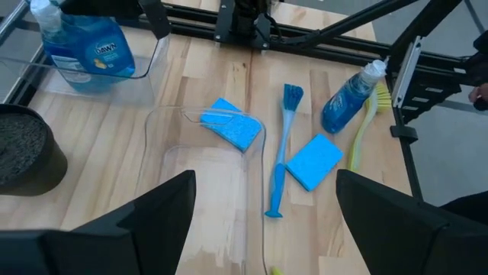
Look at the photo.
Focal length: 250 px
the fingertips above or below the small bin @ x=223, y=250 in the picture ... above
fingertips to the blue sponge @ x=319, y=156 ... 37.1 cm
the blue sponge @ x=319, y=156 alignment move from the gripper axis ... right by 12.4 cm, down by 12.9 cm
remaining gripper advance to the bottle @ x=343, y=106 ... 33.9 cm
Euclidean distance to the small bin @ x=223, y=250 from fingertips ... 30.9 cm
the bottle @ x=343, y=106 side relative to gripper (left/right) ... right
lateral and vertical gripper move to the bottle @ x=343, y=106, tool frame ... right by 16.3 cm, down by 3.9 cm
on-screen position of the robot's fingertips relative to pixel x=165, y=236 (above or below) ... above
